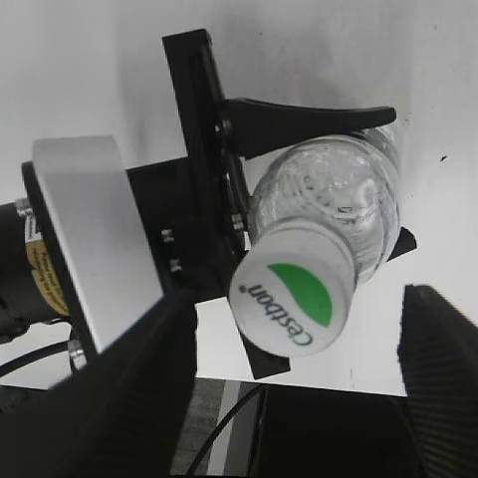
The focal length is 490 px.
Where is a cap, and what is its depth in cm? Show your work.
Pixel: (293, 286)
Edges: (275, 353), (309, 221)
Apparent size = sqrt((309 - 275)^2 + (353 - 221)^2) = 136 px
Physical size: about 3.7 cm
Distance from the camera = focal length * physical size / apparent size = 490 * 3.7 / 136 = 13.3 cm
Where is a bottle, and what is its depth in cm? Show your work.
Pixel: (324, 209)
Edges: (249, 219), (389, 255)
Apparent size = sqrt((389 - 249)^2 + (255 - 219)^2) = 145 px
Physical size: about 5.6 cm
Distance from the camera = focal length * physical size / apparent size = 490 * 5.6 / 145 = 18.9 cm
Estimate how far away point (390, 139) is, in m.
0.28
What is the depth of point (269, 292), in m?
0.13
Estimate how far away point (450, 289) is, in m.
0.31
